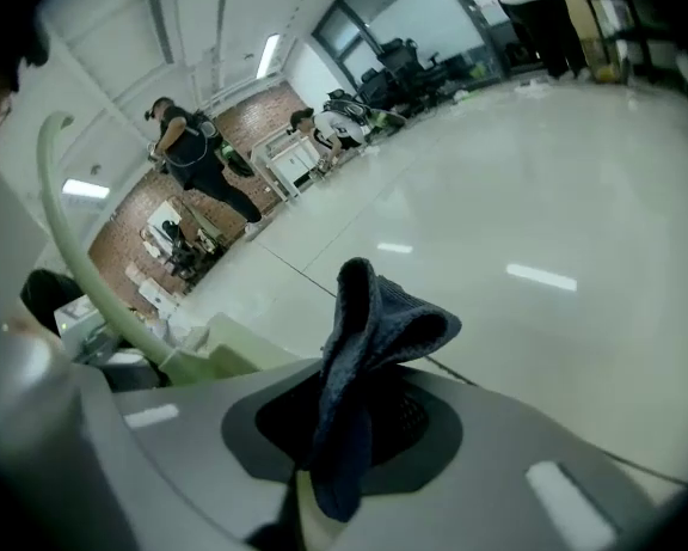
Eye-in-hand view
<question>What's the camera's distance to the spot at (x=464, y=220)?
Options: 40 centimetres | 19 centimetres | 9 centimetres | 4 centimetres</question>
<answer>19 centimetres</answer>
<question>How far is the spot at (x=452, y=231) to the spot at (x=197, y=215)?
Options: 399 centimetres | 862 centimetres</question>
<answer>399 centimetres</answer>
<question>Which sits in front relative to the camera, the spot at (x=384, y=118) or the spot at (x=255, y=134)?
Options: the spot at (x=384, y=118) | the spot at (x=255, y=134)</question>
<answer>the spot at (x=384, y=118)</answer>
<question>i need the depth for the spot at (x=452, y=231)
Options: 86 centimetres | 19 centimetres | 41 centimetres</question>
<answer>19 centimetres</answer>
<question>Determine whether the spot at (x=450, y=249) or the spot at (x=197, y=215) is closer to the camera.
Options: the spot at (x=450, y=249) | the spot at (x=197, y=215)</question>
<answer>the spot at (x=450, y=249)</answer>
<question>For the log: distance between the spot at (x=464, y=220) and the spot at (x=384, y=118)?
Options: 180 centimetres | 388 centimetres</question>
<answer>180 centimetres</answer>
